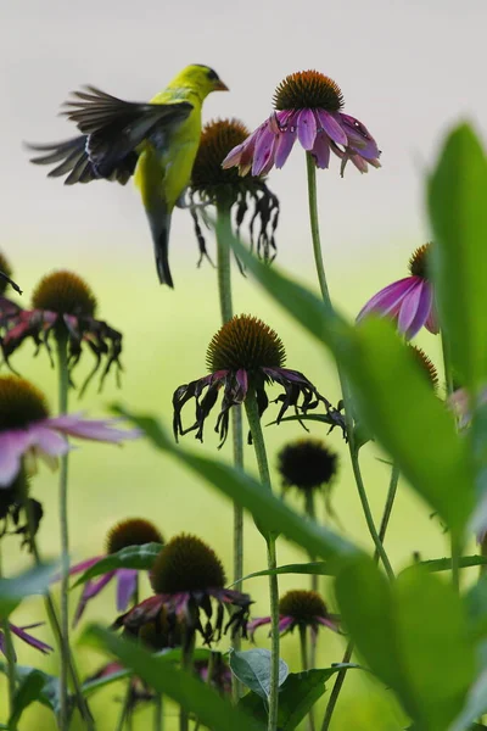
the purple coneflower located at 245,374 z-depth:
64.8 cm
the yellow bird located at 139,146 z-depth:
96.0 cm
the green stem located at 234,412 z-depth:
73.7 cm
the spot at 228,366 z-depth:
65.5 cm
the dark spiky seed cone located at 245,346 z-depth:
65.4 cm
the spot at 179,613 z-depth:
61.6 cm
